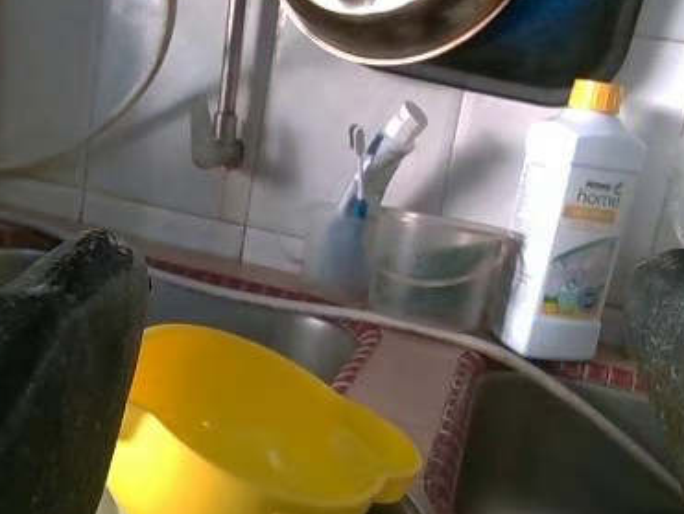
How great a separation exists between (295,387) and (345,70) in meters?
0.438

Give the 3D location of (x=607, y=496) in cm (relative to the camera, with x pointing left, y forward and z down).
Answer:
(-21.3, 60.8, 19.2)

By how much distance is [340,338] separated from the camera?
625mm

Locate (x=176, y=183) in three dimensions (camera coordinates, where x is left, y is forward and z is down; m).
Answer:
(0.169, 0.755, -0.076)

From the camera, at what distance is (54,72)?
764mm

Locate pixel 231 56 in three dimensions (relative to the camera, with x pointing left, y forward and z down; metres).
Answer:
(0.104, 0.690, -0.189)

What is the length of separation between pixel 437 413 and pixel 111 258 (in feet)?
1.338

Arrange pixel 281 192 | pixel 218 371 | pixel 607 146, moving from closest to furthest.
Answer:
pixel 218 371, pixel 607 146, pixel 281 192

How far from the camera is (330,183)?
0.717 m

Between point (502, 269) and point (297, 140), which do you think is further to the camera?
point (297, 140)

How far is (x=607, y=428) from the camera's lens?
0.590 m

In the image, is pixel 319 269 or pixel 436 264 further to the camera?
pixel 319 269

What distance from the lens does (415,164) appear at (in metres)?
0.693

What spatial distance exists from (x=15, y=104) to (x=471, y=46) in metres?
0.485

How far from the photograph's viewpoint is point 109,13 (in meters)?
0.739

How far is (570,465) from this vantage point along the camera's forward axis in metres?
0.610

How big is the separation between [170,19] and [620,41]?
37.7 centimetres

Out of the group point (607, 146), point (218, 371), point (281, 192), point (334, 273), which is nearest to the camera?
point (218, 371)

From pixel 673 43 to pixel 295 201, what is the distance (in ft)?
1.191

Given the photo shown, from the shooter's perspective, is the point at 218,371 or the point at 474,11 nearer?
the point at 218,371

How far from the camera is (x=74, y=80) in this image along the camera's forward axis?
0.761 metres

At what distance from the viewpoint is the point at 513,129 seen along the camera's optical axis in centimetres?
66.7
